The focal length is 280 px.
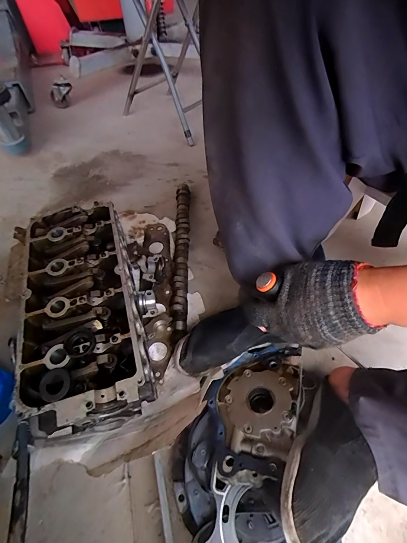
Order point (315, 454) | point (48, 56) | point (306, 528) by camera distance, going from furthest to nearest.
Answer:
point (48, 56), point (315, 454), point (306, 528)

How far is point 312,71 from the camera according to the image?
7.49 inches

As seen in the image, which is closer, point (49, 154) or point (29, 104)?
point (49, 154)

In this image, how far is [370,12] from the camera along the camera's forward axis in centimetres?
17.3

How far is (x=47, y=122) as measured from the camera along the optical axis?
1.02 metres

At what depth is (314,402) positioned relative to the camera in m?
0.44

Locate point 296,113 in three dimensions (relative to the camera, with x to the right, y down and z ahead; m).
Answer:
(0.068, -0.116, 0.208)

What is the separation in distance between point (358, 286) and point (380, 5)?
0.20 metres

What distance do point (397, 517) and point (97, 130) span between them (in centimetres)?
134.2

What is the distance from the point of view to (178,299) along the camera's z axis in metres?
0.55

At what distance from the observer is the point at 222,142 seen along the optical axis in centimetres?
24.4

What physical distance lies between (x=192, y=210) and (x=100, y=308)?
1.267 feet

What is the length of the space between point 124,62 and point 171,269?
1.09 meters

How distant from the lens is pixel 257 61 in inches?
7.38

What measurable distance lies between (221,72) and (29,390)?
42.9cm

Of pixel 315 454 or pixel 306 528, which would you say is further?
pixel 315 454

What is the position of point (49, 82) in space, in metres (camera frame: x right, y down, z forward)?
(-0.758, -0.930, 1.386)

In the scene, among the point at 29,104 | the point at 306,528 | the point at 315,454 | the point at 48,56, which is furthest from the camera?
the point at 48,56

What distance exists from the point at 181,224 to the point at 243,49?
0.50 metres

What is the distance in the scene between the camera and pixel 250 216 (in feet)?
0.93

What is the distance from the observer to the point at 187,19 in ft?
2.92

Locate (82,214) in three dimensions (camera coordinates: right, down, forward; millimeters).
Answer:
(-243, -114, 568)

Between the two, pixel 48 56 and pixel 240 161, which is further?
pixel 48 56
